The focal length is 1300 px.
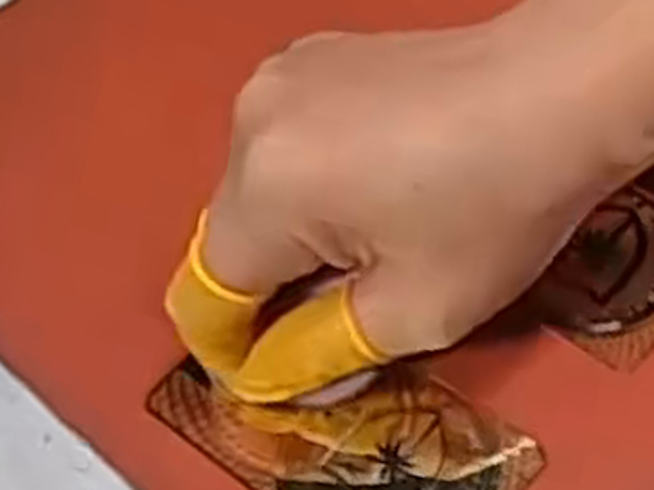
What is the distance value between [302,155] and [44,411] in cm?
10.7

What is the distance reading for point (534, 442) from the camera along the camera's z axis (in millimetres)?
295

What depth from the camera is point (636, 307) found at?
31.2cm

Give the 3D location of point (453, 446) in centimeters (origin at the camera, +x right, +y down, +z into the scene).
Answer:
(2.9, 4.6, 29.8)

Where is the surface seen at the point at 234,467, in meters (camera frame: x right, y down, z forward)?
(-0.021, 0.051, 0.302)

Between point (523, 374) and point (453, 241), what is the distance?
51mm

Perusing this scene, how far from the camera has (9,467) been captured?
31.9 cm

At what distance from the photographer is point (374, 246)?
10.77 inches

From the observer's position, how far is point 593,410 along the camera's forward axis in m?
0.297

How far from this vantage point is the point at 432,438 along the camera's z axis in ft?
0.986

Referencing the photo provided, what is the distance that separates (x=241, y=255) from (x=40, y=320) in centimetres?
9.0

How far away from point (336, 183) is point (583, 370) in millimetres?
82

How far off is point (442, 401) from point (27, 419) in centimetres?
10.2

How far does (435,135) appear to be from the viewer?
0.875ft

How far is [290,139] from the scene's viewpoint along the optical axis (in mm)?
263

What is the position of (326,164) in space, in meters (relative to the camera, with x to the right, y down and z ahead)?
(0.000, -0.016, 0.261)

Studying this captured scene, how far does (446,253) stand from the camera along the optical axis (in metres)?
0.269
